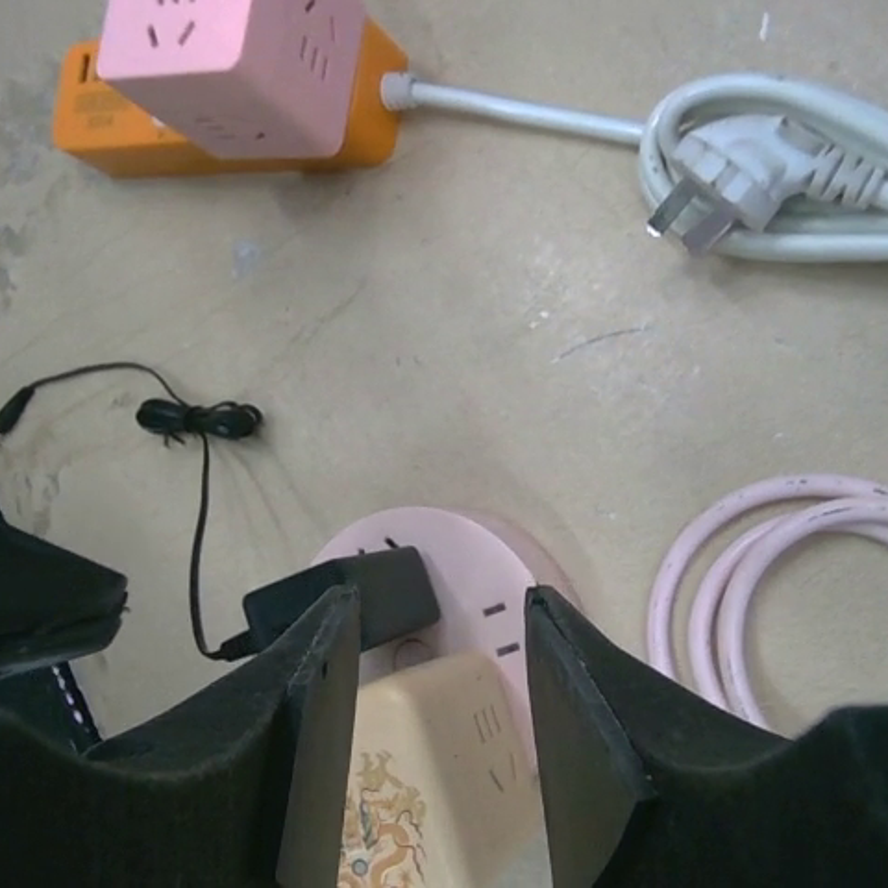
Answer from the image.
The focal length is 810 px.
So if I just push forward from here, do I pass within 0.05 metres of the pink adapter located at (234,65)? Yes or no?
No.
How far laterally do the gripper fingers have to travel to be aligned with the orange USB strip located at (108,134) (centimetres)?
14.3 centimetres left.
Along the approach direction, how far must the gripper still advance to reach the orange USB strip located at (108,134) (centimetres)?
About 24.7 centimetres.
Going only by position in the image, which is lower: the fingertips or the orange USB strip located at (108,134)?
The fingertips.
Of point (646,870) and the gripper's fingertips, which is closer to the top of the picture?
The gripper's fingertips.
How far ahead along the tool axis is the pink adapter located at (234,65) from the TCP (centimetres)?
About 16.2 centimetres.
